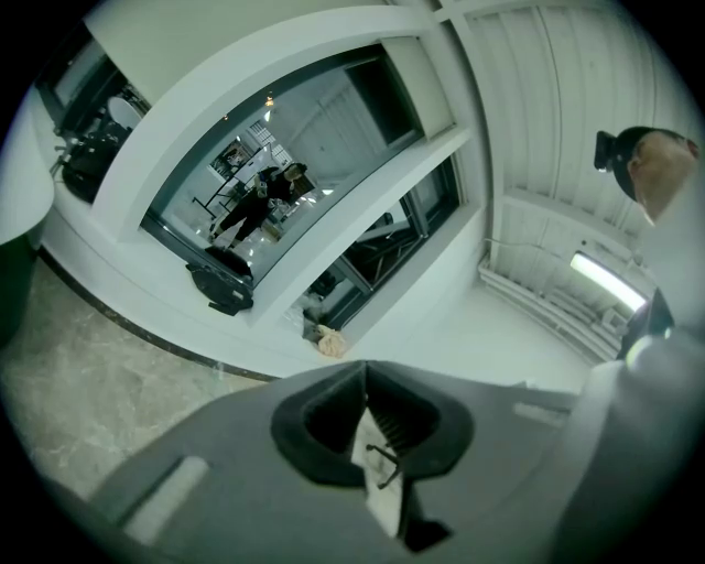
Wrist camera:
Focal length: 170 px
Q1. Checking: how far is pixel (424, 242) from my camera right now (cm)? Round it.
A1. Close to 152 centimeters.

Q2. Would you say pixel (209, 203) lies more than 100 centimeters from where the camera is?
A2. yes

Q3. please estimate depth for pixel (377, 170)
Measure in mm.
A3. Close to 1036 millimeters.

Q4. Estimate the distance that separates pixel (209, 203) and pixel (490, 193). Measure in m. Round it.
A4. Looks like 3.76 meters.

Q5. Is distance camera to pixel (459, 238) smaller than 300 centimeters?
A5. yes

